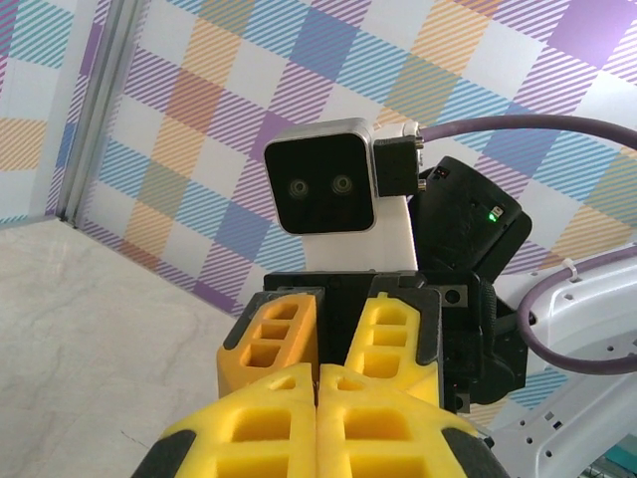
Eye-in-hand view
- measured depth of the spot at (545,99): 0.587 meters
- the spot at (56,300) distance from lens: 0.528 meters
- depth offset the spot at (519,61) relative to the spot at (318,256): 0.403 meters
- deeper object, the spot at (532,191) vs the spot at (329,320): the spot at (532,191)
- the spot at (618,136) distance to camera: 0.193 meters
